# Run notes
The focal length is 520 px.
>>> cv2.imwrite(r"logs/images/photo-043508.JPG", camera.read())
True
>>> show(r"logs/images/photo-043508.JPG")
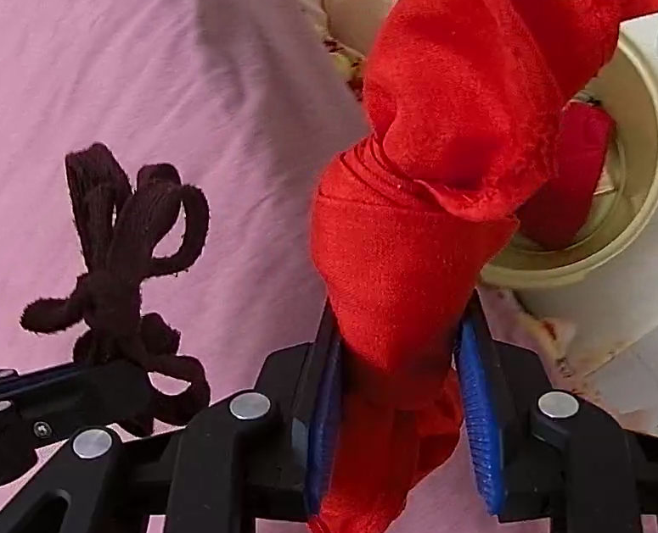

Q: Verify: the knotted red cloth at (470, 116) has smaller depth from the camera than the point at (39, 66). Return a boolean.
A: True
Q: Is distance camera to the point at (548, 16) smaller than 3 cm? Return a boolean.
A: False
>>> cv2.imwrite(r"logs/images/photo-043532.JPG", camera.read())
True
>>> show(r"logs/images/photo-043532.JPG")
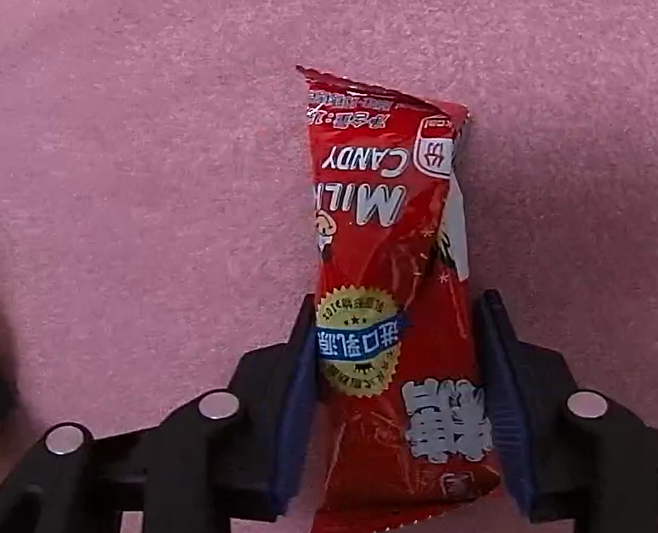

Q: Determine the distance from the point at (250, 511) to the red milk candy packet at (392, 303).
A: distance from the point at (250, 511) to the red milk candy packet at (392, 303) is roughly 4.9 cm
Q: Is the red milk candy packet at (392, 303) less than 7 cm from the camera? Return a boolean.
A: False
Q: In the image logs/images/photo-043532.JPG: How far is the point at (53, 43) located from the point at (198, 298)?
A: Taking depth into account, the point at (53, 43) and the point at (198, 298) are 9.8 cm apart.
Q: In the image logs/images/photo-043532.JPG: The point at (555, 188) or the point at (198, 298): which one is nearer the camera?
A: The point at (555, 188) and the point at (198, 298) differ in depth, and the closer of them is the point at (555, 188).
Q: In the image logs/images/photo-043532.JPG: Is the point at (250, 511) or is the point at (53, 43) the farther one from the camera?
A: Out of the point at (250, 511) and the point at (53, 43), the one further from the camera is the point at (53, 43).
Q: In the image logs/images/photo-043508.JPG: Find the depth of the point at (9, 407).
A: Along the camera's viewing axis, the point at (9, 407) is 12.0 cm out.
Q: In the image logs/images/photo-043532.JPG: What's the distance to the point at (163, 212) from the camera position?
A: The distance between the lens and the point at (163, 212) is 13.8 cm.
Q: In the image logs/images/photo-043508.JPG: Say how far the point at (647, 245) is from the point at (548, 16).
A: The point at (647, 245) and the point at (548, 16) sit about 67.1 cm from each other.
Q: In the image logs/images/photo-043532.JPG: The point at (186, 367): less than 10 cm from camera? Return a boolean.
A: False
